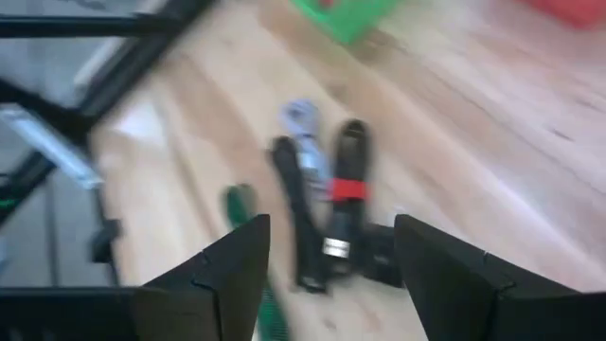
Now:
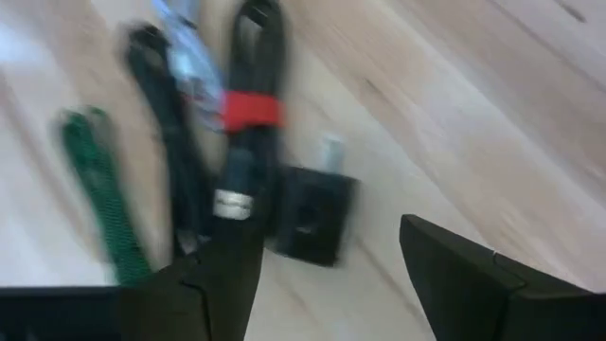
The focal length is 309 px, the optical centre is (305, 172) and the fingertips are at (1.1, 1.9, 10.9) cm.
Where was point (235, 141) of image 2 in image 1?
[337, 208]
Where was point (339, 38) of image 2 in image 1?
[405, 146]
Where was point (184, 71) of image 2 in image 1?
[306, 166]
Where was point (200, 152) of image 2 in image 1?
[312, 215]
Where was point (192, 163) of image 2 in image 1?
[310, 223]
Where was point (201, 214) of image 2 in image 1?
[316, 254]
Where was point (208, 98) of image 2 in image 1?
[321, 182]
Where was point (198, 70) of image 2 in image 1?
[316, 165]
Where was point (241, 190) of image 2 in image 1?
[341, 238]
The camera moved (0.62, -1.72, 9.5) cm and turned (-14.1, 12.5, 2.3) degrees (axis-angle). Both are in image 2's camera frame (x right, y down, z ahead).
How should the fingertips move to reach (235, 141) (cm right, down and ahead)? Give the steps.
Match in image 1: (337, 208)
Lens distortion: small
With the camera's turn undone = (337, 208) rotated by (14.1, -12.5, -2.3) degrees = (269, 131)
Shift in x = 269 − 235 = 34 px
Pixels from centre = 269 − 305 = -36 px
Depth = (focal length × move right − pixels from centre × move ahead) ÷ shift = (309 × 0.62 − (-36) × 9.5) ÷ 34 = (191.58 − (-342)) ÷ 34 = 533.58 ÷ 34 = 15.7 cm
Right of the camera = (x − centre x) × depth ÷ focal length = (235 − 305) × 15.7 ÷ 309 = -3.6 cm
Down from the camera = (y − centre y) × depth ÷ focal length = (141 − 172) × 15.7 ÷ 309 = -1.6 cm
From the fingertips = (right, down, depth) − fingertips = (-3.6, -1.6, 15.7) − (1.1, 1.9, 10.9) = (-4.7, -3.5, 4.8) cm
Between the fingers? no
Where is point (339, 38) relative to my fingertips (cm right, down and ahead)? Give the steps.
Match in image 1: (405, 146)
Lens distortion: small
With the camera's turn undone = (405, 146) rotated by (14.1, -12.5, -2.3) degrees = (335, 66)
Shift in y = 66 − 38 = 28 px
Pixels from centre = 66 − 172 = -106 px
Depth = (focal length × move down − pixels from centre × move ahead) ÷ shift = (309 × (-1.72) − (-106) × 9.5) ÷ 28 = (-531.48 − (-1007)) ÷ 28 = 475.52 ÷ 28 = 17.0 cm
Right of the camera = (x − centre x) × depth ÷ focal length = (339 − 305) × 17.0 ÷ 309 = 1.9 cm
Down from the camera = (y − centre y) × depth ÷ focal length = (38 − 172) × 17.0 ÷ 309 = -7.4 cm
From the fingertips = (right, down, depth) − fingertips = (1.9, -7.4, 17.0) − (1.1, 1.9, 10.9) = (0.8, -9.3, 6.1) cm
Between the fingers? no
